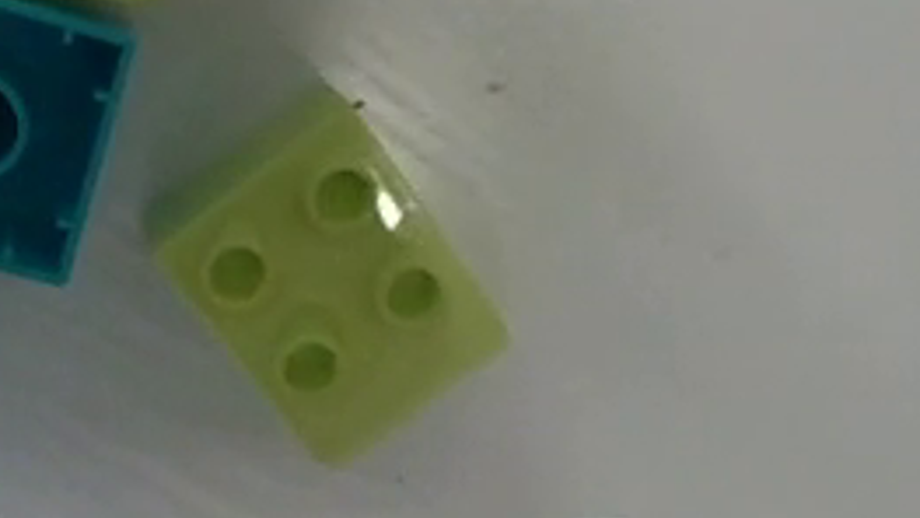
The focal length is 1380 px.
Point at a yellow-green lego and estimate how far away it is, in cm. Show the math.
Position in the image: (302, 246)
Edge pixels: (237, 156), (418, 409)
Size in the image = √((418 − 237)² + (409 − 156)²) = 311 px
Real size ≈ 4.3 cm
Distance = focal length × real size / size in the image = 1380 × 4.3 / 311 = 19.1 cm
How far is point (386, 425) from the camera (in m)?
0.191
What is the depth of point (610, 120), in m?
0.196
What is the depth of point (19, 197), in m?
0.168
